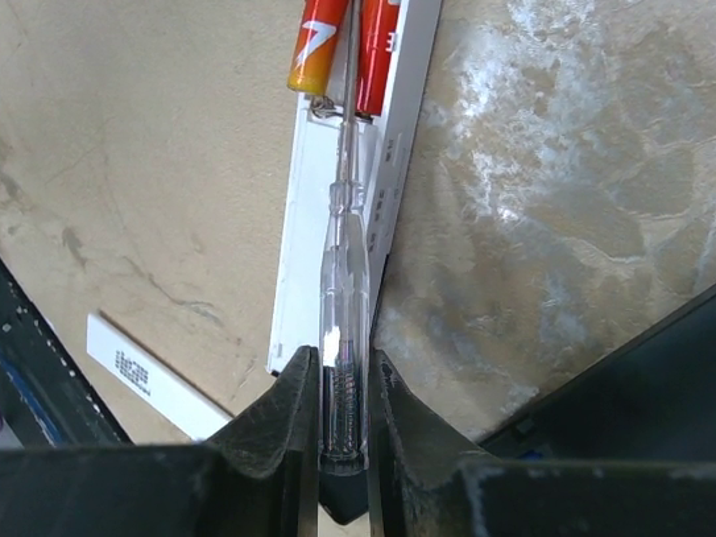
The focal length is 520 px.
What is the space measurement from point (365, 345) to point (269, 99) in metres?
0.099

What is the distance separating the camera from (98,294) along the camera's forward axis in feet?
0.874

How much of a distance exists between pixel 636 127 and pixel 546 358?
6.7 cm

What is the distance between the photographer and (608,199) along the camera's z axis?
0.134 metres

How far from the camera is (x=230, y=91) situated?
0.611 feet

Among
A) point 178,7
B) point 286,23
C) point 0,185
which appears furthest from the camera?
point 0,185

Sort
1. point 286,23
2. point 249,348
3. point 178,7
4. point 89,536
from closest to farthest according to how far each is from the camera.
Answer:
point 89,536 < point 286,23 < point 178,7 < point 249,348

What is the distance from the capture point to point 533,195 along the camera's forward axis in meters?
0.143

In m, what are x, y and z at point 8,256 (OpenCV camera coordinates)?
(-0.209, -0.007, 0.305)

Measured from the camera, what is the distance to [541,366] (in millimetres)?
154

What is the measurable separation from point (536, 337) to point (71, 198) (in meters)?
0.226

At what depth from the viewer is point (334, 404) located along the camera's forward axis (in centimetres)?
11.8

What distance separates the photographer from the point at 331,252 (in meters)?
0.125

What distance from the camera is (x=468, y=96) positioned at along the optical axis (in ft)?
0.475

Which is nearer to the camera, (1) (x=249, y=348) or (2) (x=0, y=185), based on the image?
(1) (x=249, y=348)

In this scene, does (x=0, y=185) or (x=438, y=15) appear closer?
(x=438, y=15)

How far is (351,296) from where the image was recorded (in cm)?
12.4

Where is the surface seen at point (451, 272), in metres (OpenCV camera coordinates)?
(0.029, 0.001, 0.161)

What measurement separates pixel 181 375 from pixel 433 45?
18.6cm

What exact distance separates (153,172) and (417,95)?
0.125 meters

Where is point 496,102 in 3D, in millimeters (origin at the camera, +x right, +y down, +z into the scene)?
(37, -44, 141)

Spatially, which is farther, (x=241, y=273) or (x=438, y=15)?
(x=241, y=273)

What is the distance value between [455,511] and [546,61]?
4.90 inches
